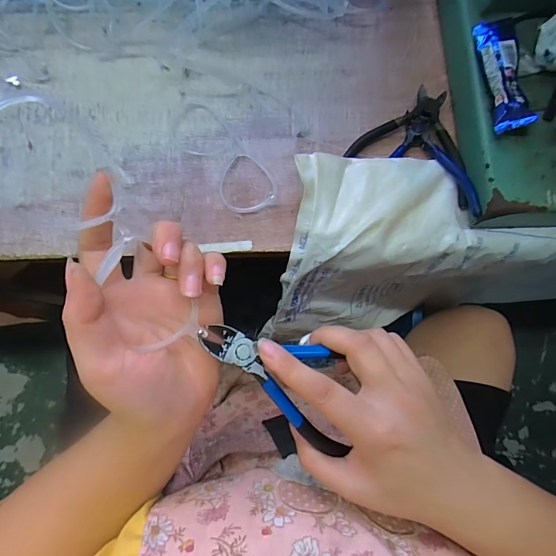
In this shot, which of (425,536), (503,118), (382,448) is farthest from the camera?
(503,118)

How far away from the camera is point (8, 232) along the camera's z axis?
1.110 ft

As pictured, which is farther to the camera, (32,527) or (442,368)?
(442,368)

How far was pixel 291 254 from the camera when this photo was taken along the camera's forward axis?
1.098ft

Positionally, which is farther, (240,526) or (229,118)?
(229,118)

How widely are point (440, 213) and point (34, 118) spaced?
0.41m

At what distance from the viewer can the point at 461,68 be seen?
0.35 meters

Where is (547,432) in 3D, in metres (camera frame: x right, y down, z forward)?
(0.757, 0.432, 1.012)

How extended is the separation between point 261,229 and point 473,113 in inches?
8.79

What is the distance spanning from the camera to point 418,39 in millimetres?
386

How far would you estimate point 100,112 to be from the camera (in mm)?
365

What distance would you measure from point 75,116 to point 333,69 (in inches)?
10.58

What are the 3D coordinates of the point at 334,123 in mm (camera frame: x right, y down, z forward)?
(57, -156, 364)

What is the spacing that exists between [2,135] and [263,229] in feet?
0.92

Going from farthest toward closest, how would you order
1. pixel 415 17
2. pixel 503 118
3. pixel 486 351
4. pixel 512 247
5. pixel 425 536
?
pixel 486 351, pixel 415 17, pixel 512 247, pixel 503 118, pixel 425 536

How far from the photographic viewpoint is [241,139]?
359mm

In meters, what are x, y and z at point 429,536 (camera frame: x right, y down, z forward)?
(0.095, 0.162, 0.226)

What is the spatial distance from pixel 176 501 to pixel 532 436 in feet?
3.74

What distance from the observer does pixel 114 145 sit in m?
0.36

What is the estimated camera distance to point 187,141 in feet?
1.18

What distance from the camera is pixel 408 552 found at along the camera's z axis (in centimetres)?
21.0

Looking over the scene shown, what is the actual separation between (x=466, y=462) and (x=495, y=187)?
0.22 metres

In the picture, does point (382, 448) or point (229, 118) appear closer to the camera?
point (382, 448)
